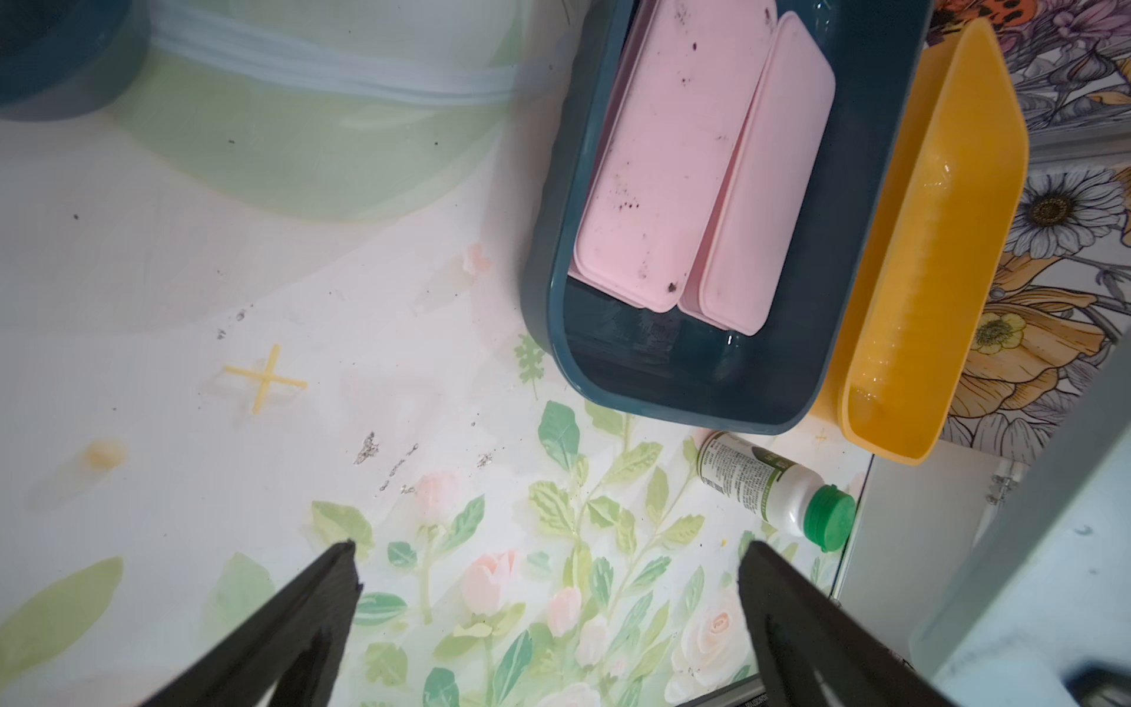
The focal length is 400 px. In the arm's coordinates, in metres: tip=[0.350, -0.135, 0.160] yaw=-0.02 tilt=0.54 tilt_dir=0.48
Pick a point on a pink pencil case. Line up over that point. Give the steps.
Pink pencil case: pixel (736, 271)
Spot straight below the gripper: (430, 384)
Offset right in the image ~ 0.215 m
Offset up in the image ~ 0.054 m
Image right, in the arm's axes = (cos(yaw), sin(yaw)) = (cos(-0.02), sin(-0.02)) = (1.000, -0.020)
Image up, in the arm's axes = (-sin(yaw), cos(yaw)) = (0.020, 1.000)
Move = offset right * image right + offset up * image up = 0.215 * (1.000, -0.020) + 0.054 * (0.020, 1.000) = (0.216, 0.050) m
Target = tip + move = (0.350, -0.135) + (0.216, 0.050) = (0.566, -0.085) m
Distance to move = sqrt(0.216**2 + 0.050**2) = 0.222 m
Lined up to begin with (within 0.02 m)? 0.222 >= 0.02, so no
